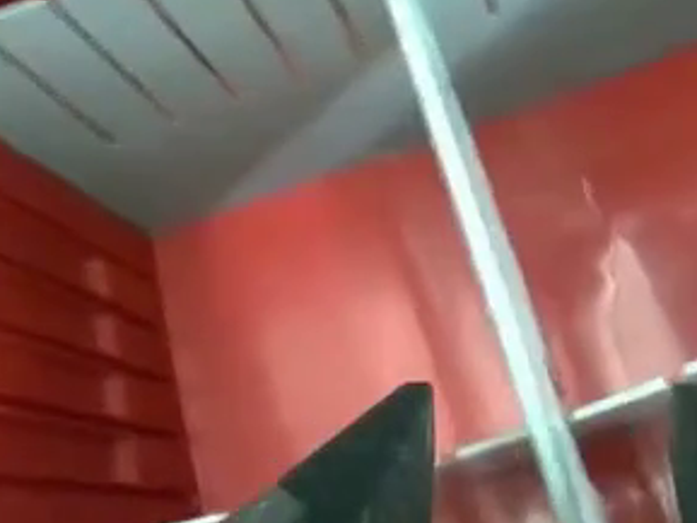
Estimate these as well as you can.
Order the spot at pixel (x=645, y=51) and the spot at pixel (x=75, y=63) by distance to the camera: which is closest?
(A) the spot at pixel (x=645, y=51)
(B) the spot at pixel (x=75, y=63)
B
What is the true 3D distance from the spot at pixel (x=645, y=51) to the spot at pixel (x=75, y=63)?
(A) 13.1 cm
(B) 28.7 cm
B
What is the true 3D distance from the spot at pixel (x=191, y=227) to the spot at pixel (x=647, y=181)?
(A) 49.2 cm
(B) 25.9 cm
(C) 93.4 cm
B
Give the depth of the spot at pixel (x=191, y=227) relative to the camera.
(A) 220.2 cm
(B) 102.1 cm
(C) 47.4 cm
C
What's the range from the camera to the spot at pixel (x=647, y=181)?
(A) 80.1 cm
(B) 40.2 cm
B
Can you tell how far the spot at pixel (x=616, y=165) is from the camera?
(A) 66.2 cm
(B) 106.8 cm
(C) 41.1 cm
C
